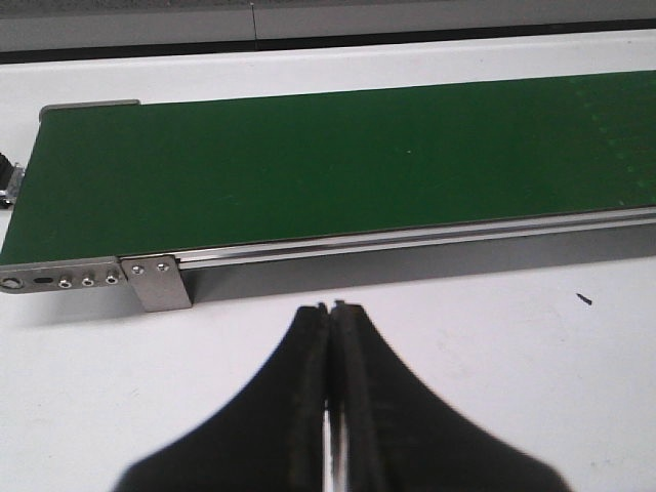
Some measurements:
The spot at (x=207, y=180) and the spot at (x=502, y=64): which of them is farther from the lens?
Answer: the spot at (x=502, y=64)
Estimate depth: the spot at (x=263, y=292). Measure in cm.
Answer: approximately 38.7 centimetres
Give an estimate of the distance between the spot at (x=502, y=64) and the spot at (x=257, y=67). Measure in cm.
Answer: approximately 27.6 centimetres
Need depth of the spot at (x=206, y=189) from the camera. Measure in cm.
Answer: approximately 35.9 centimetres
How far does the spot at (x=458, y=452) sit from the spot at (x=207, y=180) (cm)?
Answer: approximately 32.3 centimetres
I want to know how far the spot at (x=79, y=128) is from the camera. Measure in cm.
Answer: approximately 39.3 centimetres
